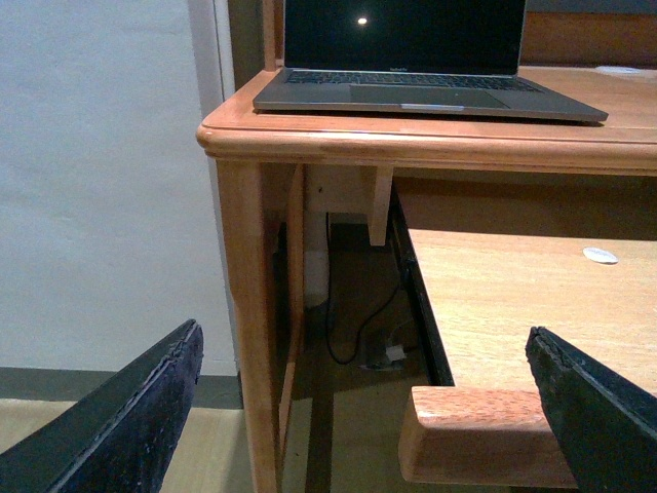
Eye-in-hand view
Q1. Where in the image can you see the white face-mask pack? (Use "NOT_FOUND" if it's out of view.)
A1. NOT_FOUND

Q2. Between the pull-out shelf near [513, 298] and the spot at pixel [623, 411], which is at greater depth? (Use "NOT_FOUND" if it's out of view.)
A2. The pull-out shelf near [513, 298]

